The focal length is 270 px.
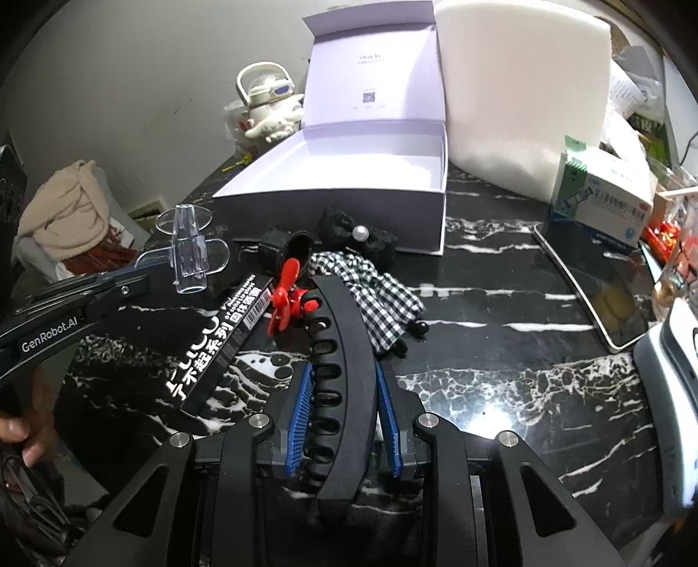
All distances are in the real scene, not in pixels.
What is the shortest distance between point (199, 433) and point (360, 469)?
117 millimetres

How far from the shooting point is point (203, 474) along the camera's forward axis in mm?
62

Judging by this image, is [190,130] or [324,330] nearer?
[324,330]

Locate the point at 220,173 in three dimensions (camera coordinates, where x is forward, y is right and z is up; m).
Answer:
(0.480, -0.260, 0.261)

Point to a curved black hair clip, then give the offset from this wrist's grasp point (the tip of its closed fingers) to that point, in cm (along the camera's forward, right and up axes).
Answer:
[340,358], offset (-1.1, -0.2, 0.9)

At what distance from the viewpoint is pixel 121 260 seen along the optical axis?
675 millimetres

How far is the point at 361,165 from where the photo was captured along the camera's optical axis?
0.347 metres

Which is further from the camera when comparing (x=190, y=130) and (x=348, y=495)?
(x=190, y=130)

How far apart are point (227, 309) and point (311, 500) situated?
0.140m

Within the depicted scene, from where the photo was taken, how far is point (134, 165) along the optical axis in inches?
27.34

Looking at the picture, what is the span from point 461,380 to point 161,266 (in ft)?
0.648

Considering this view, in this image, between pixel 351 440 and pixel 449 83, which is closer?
pixel 351 440

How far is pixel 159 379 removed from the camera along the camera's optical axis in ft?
0.576

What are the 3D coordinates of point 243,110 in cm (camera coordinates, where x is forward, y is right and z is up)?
(37.8, -18.4, 34.2)

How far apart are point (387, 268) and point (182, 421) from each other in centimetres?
19.4

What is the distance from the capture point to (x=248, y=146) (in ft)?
1.421

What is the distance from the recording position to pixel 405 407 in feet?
0.285

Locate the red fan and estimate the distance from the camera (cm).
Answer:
(290,301), 17.7 cm

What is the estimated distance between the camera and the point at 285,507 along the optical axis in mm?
110
